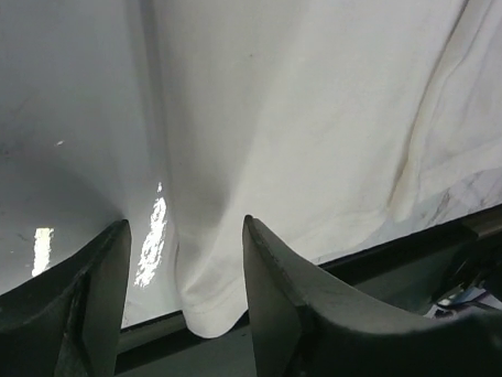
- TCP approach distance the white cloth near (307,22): 47 mm
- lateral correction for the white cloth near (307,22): right
